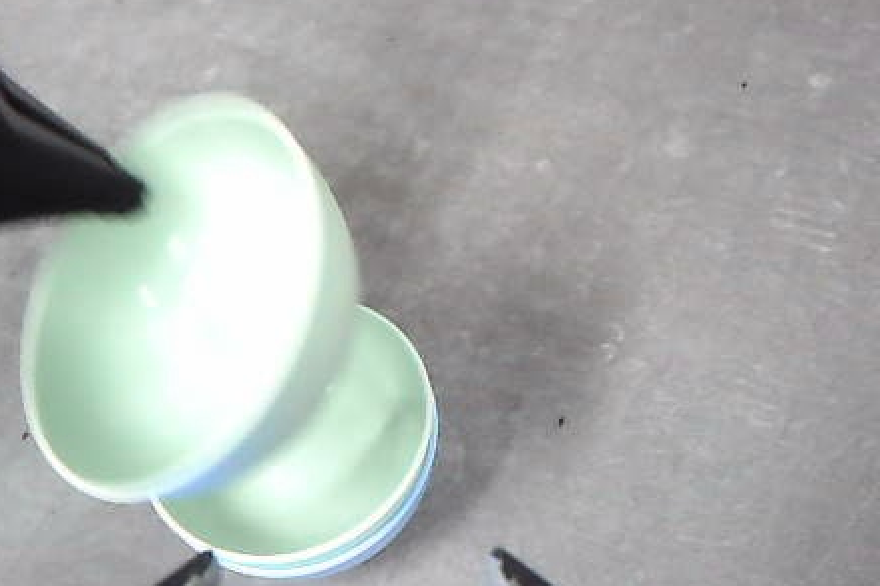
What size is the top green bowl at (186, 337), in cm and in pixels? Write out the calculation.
True size ~ 13.4 cm
Opposite edges: (71, 484), (305, 156)
Size in pixels = sqrt((305 - 71)**2 + (484 - 156)**2) = 403 px
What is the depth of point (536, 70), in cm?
55.8
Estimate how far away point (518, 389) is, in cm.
45.8
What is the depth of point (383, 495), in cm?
41.4
